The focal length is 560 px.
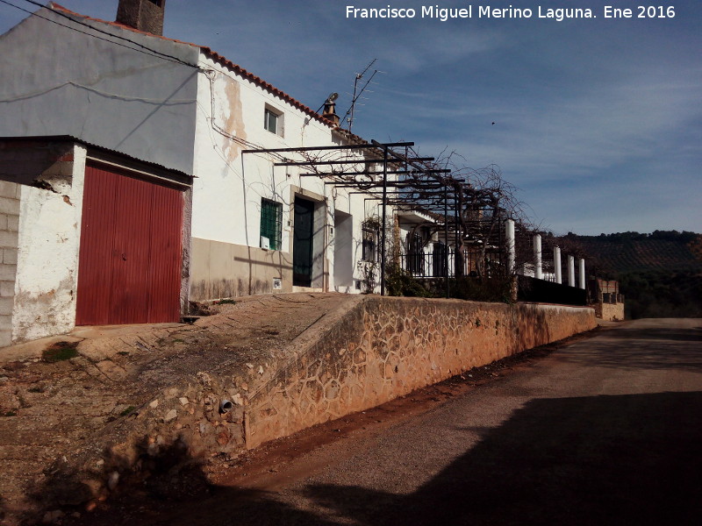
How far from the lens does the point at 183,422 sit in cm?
468

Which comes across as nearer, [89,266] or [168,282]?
[89,266]

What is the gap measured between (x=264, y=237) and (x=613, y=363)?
7914mm

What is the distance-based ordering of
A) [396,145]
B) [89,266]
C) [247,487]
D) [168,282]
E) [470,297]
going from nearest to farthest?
[247,487], [89,266], [168,282], [396,145], [470,297]

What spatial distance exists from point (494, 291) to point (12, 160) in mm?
10387

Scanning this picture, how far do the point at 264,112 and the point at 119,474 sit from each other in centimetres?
915

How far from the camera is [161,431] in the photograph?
4.48 metres

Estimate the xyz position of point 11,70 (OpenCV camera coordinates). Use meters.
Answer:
(-6.81, -3.87, 11.33)

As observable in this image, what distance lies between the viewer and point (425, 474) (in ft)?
15.5

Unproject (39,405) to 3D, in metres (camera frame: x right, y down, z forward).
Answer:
(-2.57, 1.17, 4.64)

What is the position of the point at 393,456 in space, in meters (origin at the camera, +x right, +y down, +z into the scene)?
(0.40, 1.81, 5.27)

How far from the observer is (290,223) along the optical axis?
12.6m

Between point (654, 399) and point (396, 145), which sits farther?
point (396, 145)

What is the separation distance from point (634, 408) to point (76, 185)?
7.48 meters

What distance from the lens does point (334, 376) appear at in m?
6.64

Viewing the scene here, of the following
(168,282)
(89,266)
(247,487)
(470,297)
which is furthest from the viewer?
(470,297)

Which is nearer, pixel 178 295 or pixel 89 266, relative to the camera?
pixel 89 266

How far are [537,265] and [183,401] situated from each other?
2145 centimetres

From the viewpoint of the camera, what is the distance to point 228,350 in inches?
239

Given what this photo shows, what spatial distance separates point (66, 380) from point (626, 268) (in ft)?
221

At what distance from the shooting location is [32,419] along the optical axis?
443 centimetres

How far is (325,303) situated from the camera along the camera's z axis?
8430 mm

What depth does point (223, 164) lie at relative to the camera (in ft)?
34.6
